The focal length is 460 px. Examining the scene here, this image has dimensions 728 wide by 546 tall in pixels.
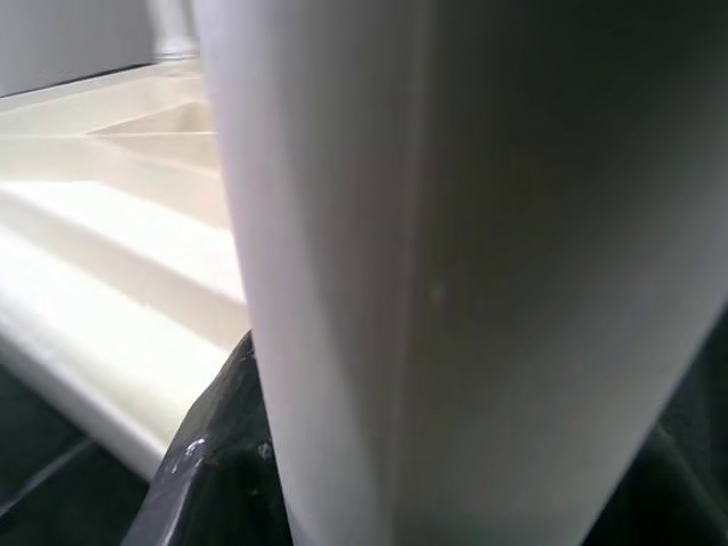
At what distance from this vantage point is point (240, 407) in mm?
63

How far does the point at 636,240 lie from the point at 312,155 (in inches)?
1.51

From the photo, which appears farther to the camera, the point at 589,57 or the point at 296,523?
the point at 296,523

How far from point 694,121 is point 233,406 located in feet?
0.210

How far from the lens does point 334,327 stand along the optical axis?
0.060 m

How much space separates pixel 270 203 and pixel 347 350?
0.021m

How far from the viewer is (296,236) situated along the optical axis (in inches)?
2.27

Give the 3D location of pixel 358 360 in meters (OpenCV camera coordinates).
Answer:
(-0.001, 0.012, 0.060)

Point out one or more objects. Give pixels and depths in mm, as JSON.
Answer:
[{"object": "leg", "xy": [454, 261], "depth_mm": 52}]

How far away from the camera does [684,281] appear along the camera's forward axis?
0.059 meters

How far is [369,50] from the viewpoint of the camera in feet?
0.151

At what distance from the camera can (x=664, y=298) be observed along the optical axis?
0.195ft

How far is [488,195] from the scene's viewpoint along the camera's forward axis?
0.158 ft

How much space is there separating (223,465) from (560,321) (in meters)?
0.045

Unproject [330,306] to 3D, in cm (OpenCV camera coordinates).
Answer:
(-0.4, 0.5, 5.9)

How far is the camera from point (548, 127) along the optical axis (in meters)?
0.045

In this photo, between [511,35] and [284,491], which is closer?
[511,35]
